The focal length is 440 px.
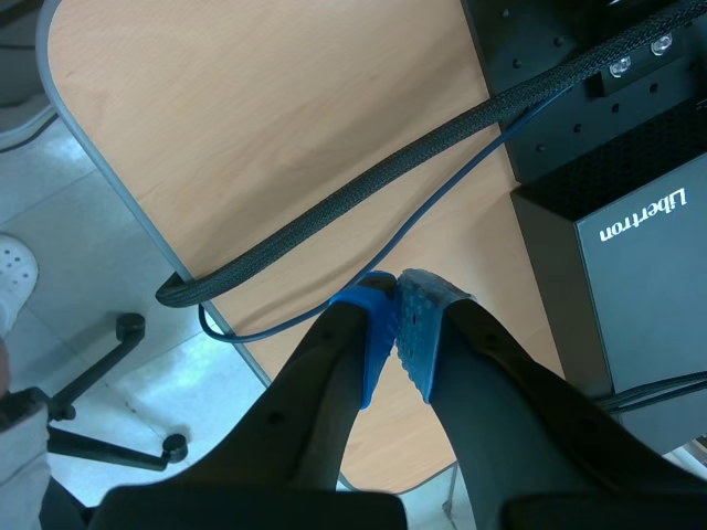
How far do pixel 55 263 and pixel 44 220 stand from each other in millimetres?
106

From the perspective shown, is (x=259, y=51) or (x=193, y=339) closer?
(x=259, y=51)

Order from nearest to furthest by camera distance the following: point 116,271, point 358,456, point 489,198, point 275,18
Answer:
point 275,18 → point 489,198 → point 358,456 → point 116,271

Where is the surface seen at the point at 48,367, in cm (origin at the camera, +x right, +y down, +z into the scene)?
(-79.9, 24.4, 111.1)

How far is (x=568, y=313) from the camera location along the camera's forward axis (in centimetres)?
32.7

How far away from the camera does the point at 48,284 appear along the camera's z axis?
40.36 inches

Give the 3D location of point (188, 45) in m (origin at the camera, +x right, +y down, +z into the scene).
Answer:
(-0.097, -0.131, 0.247)

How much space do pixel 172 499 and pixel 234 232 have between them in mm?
262

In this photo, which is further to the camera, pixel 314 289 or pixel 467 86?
pixel 314 289

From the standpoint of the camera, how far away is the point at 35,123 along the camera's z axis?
0.879 m

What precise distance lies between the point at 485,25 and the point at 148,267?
3.269 ft

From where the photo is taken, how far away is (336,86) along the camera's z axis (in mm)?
270

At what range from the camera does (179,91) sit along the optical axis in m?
0.255

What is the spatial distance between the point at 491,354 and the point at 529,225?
0.839 ft

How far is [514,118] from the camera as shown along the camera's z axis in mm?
293

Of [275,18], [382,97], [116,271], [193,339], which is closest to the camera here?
[275,18]

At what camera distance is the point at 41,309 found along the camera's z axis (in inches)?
41.24

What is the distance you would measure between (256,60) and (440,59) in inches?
4.50

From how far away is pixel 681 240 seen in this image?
0.272 m

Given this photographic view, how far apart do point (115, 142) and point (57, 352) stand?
108.3cm

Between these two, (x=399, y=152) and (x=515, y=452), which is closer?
(x=515, y=452)

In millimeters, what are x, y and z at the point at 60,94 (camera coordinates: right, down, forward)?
(-170, -102, 245)

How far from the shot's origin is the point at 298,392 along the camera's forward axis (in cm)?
7.5
